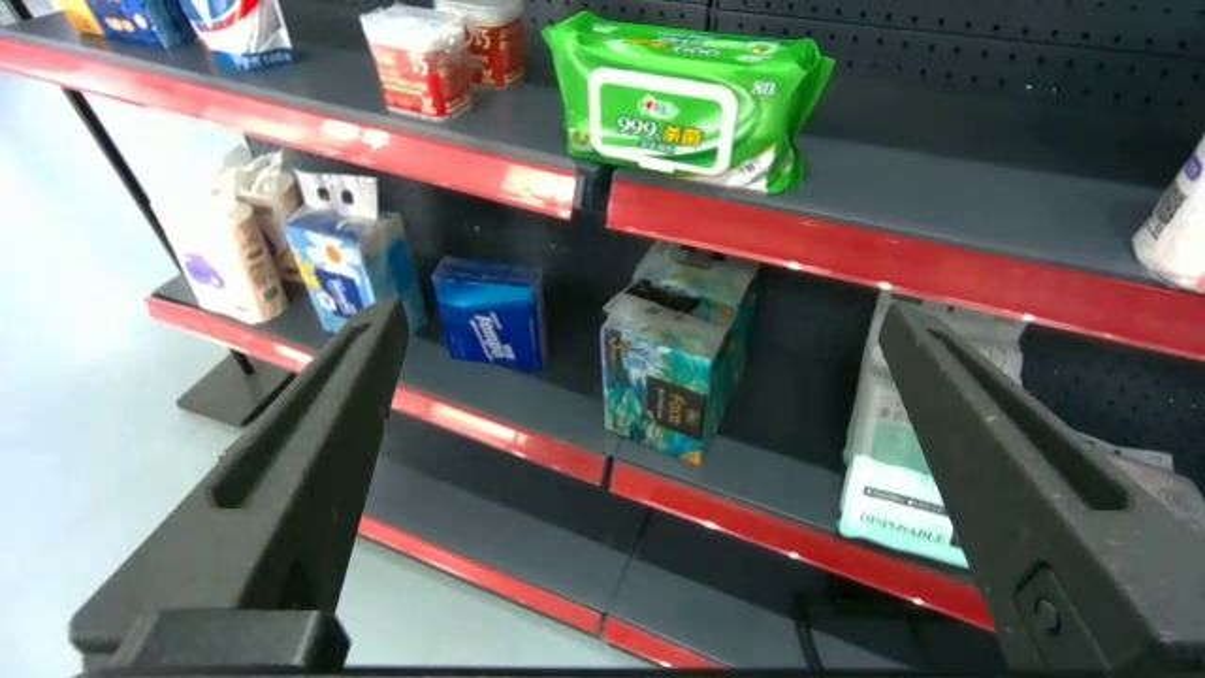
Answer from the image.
<question>Panning a tight window horizontally from the blue-label wipes pack at pixel <486, 292> toward the green wipes pack at pixel <688, 100>: is that a pan to the left or right?</question>
<answer>right</answer>
<question>Camera's view: is leftward or rightward the way to push the green wipes pack at pixel <688, 100> so it ends up touching the blue-label wipes pack at pixel <486, 292>?</question>
<answer>leftward</answer>
<question>If depth keying removed only the more distant of the green wipes pack at pixel <688, 100> and the blue-label wipes pack at pixel <486, 292>, would the blue-label wipes pack at pixel <486, 292> disappear from the picture?</question>
<answer>yes</answer>
